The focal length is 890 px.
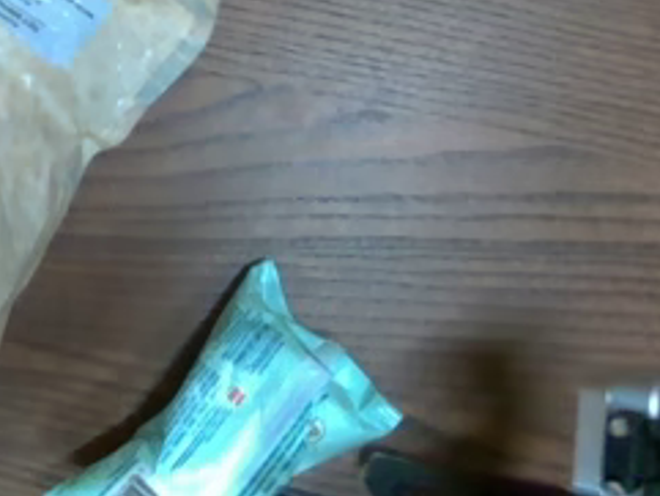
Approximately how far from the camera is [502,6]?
38.6 cm

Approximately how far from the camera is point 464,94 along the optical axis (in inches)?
15.19

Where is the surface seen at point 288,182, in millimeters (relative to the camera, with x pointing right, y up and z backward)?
(-18, 28, -375)

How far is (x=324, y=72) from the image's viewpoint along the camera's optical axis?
1.225 feet

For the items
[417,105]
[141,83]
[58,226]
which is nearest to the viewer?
[141,83]

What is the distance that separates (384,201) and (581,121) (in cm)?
9.2

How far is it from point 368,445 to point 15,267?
0.551ft

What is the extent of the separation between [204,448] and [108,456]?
0.189ft

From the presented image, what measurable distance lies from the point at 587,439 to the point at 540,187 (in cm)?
13.9

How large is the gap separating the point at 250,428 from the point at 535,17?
20.9 centimetres

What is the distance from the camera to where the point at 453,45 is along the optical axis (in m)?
0.383

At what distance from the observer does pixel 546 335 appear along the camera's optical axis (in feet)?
1.321

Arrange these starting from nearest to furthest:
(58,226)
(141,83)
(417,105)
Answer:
(141,83) < (58,226) < (417,105)

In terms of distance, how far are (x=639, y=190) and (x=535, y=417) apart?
109 millimetres

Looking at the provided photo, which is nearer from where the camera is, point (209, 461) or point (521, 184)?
point (209, 461)

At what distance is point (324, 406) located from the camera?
0.347 meters

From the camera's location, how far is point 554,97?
394mm

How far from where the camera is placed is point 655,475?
0.903 ft

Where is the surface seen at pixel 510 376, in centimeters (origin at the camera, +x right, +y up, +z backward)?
(7.7, -5.6, -40.1)

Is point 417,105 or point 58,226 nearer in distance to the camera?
point 58,226

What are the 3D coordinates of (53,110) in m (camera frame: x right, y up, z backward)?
(-0.104, 0.051, -0.322)

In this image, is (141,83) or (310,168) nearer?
(141,83)

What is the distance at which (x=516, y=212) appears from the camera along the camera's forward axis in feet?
1.296
